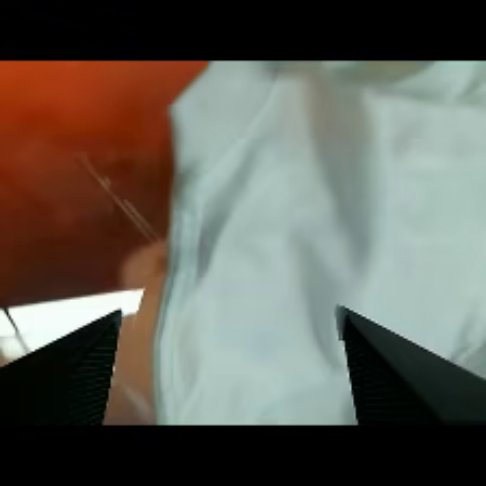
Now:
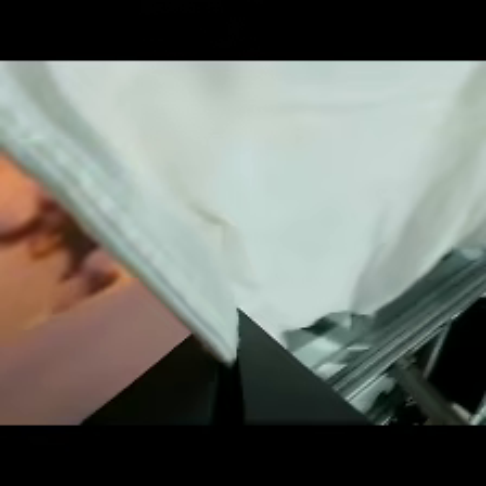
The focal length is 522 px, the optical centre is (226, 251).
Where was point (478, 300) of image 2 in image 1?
out of view
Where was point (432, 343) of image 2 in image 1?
out of view
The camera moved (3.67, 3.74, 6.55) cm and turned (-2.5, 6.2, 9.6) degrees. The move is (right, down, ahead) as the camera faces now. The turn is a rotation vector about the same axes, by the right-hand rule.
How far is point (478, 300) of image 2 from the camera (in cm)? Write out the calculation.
In image 1: out of view, so can't triangulate
Depth ~ 68.1 cm
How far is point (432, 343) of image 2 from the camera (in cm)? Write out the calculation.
In image 1: out of view, so can't triangulate
Depth ~ 66.2 cm
